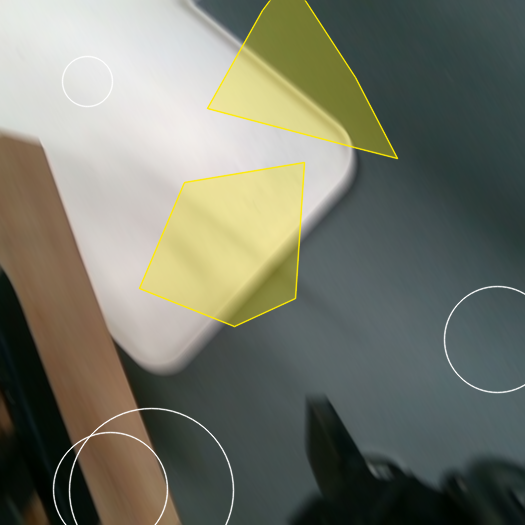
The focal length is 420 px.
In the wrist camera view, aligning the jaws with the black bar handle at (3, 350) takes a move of 4.2 cm left and 3.6 cm up.
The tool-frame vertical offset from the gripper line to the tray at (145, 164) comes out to 11.1 cm up.
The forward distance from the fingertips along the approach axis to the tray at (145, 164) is 23.4 cm.
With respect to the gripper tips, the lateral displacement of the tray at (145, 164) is 4.4 cm left.
